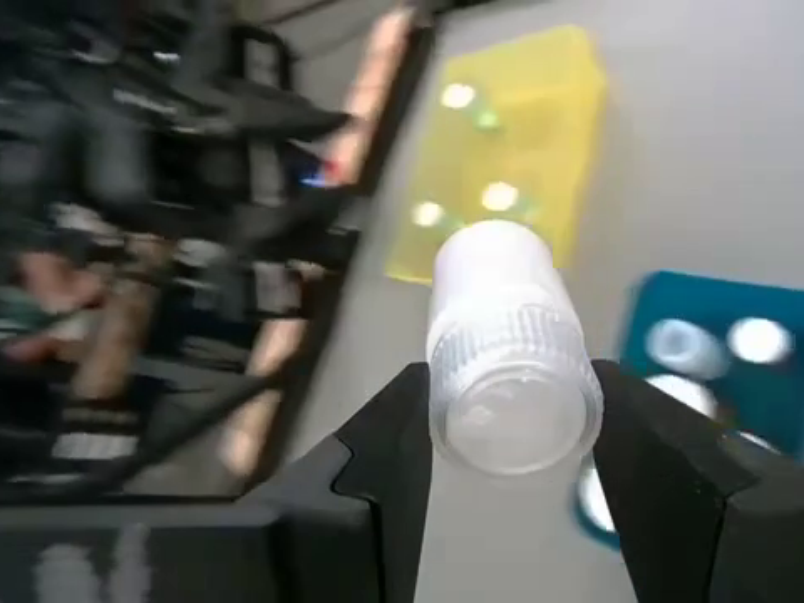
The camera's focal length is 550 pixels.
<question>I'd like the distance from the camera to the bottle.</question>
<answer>3.7 inches</answer>
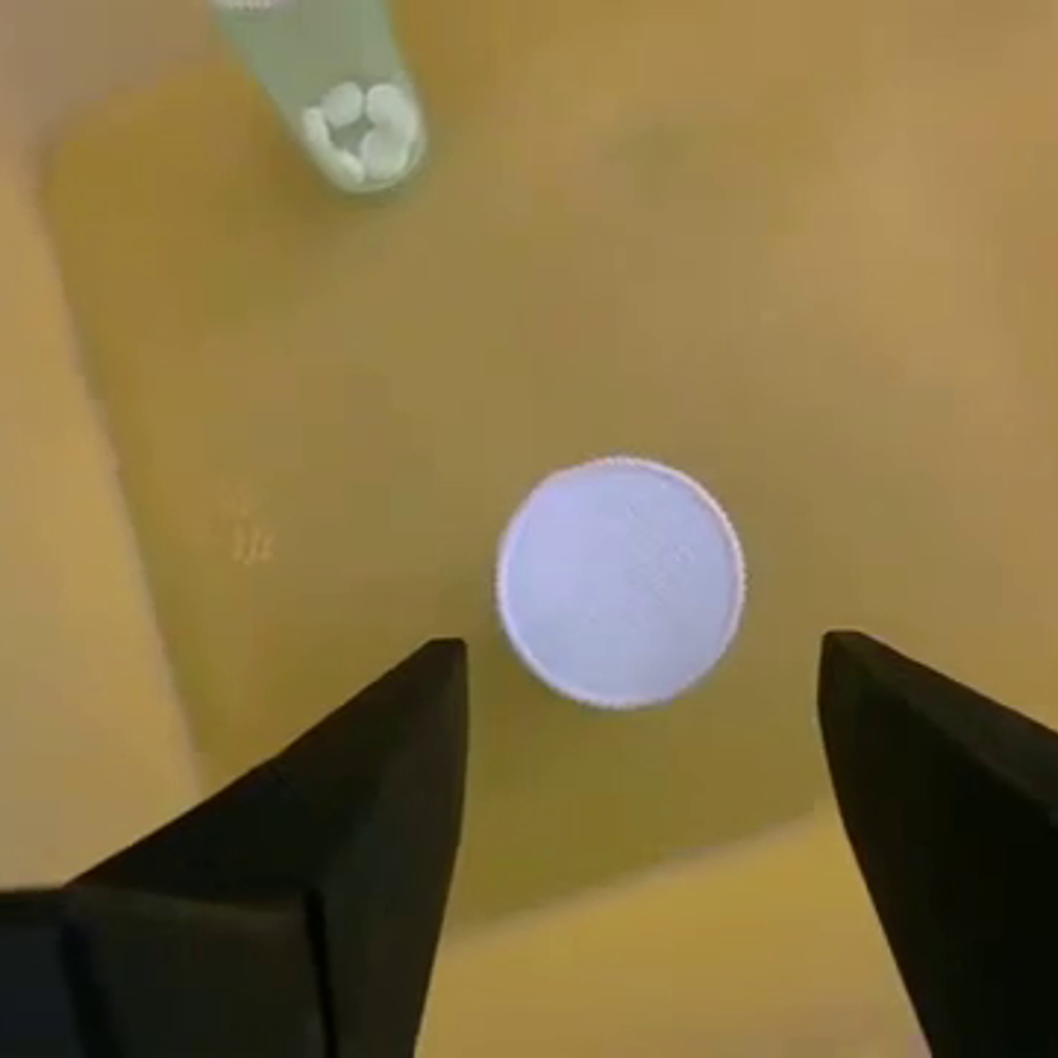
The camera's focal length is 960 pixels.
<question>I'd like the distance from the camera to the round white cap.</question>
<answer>3.8 inches</answer>
